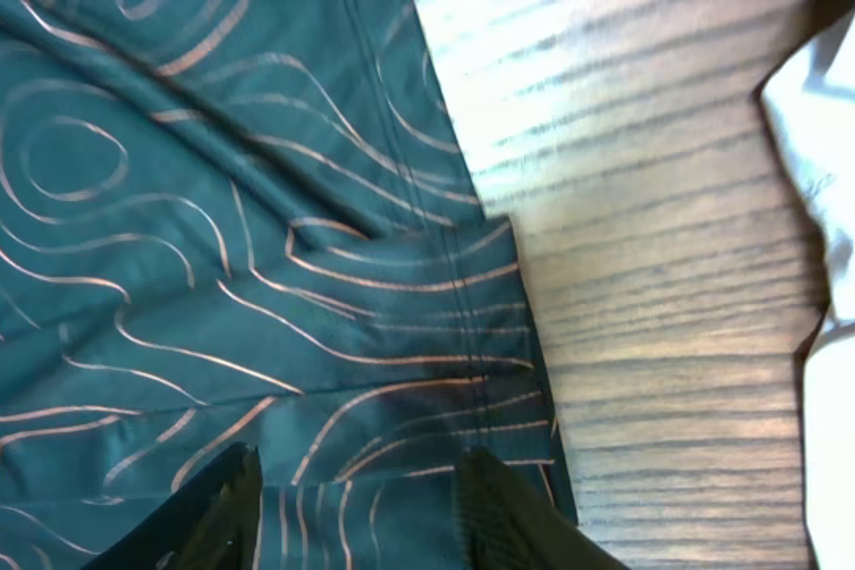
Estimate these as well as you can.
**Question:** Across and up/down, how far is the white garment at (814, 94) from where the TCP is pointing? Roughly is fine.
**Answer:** right 11 cm / up 6 cm

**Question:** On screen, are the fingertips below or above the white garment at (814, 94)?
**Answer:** below

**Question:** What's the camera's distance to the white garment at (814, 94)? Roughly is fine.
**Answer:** roughly 12 cm

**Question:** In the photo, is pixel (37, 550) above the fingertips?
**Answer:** no

